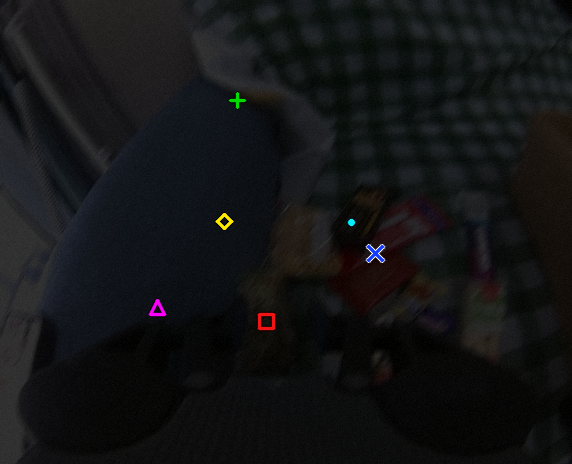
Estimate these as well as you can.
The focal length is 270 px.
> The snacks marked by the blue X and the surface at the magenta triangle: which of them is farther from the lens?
The snacks marked by the blue X
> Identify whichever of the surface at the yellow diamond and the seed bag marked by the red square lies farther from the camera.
The surface at the yellow diamond
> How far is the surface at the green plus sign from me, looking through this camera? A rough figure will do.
30 centimetres
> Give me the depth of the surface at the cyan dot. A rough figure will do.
27 centimetres
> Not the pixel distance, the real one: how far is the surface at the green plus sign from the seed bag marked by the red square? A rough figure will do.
27 centimetres
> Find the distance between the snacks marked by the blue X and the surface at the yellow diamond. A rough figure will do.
15 centimetres
